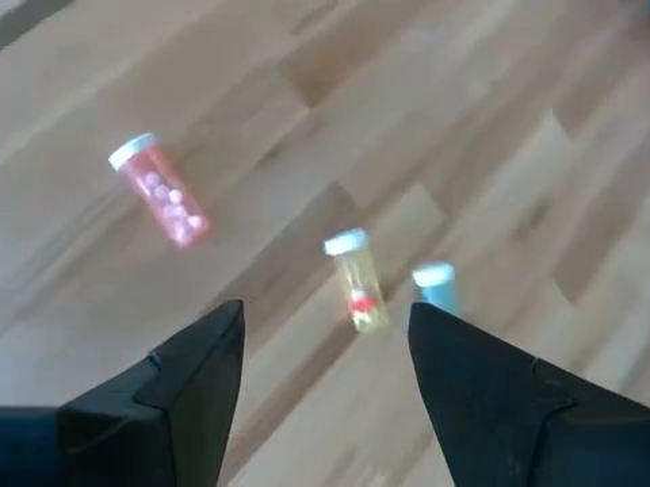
Approaching the yellow bottle at (348, 244) to sweep it over to the pink bottle at (137, 160): come at it from the left or right, in camera terms?
right

If this photo were rotated 180 degrees, which would then sit nearer the bottom edge, the yellow bottle at (348, 244) or the pink bottle at (137, 160)?
the pink bottle

Suppose a tracker confused the two and placed the pink bottle at (137, 160) at the yellow bottle at (348, 244)'s location. In the image, is its error toward the left or right?
right

